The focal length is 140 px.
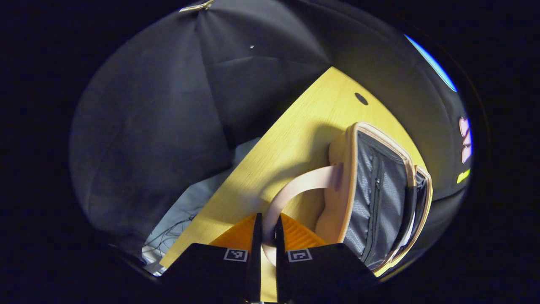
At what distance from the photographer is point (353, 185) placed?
0.369ft

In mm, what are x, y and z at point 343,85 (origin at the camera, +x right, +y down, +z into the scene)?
(210, -237, 318)

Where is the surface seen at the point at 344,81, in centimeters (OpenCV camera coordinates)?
(22.5, -26.3, 32.9)

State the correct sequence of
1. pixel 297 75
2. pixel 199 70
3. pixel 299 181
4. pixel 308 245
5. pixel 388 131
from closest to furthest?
pixel 308 245
pixel 299 181
pixel 199 70
pixel 388 131
pixel 297 75

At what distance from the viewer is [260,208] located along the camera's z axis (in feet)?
0.495

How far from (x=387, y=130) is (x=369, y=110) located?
0.096 meters

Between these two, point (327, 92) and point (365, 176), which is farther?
point (327, 92)

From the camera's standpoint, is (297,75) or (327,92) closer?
(327,92)

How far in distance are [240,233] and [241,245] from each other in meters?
0.019

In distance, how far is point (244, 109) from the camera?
43.2 centimetres

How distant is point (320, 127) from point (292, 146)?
0.241ft

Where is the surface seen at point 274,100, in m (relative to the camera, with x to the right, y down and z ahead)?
(0.005, -0.229, 0.471)

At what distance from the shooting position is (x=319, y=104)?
24.9 centimetres

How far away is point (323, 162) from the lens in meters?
0.197

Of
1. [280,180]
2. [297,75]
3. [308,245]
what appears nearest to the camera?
[308,245]

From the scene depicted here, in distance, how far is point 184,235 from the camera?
11.2 centimetres

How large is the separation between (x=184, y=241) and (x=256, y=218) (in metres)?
0.109

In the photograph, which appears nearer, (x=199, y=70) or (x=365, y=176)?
(x=365, y=176)

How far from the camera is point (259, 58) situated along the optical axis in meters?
0.321

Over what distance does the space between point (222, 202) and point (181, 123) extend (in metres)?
0.266

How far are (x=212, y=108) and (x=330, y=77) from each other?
0.357 m

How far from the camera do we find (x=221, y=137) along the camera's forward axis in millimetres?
435

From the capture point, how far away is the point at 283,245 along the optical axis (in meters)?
0.076
